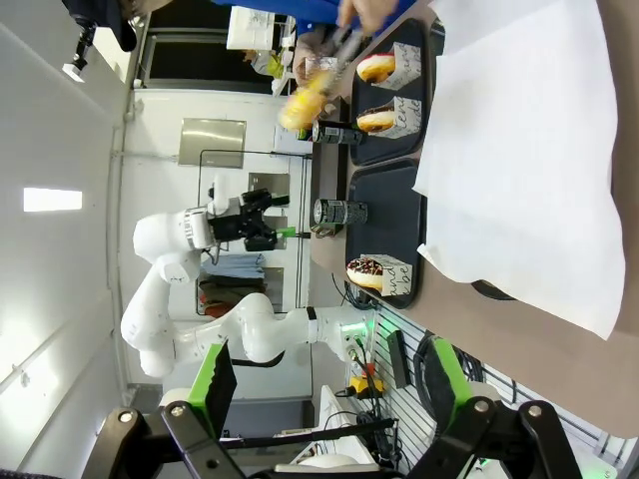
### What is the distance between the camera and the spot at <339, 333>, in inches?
45.2 inches

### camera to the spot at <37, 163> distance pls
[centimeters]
222.2 centimeters

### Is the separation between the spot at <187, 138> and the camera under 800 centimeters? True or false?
true

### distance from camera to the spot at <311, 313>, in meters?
1.179 meters

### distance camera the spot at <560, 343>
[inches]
11.8 inches

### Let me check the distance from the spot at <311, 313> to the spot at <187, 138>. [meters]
4.030 meters

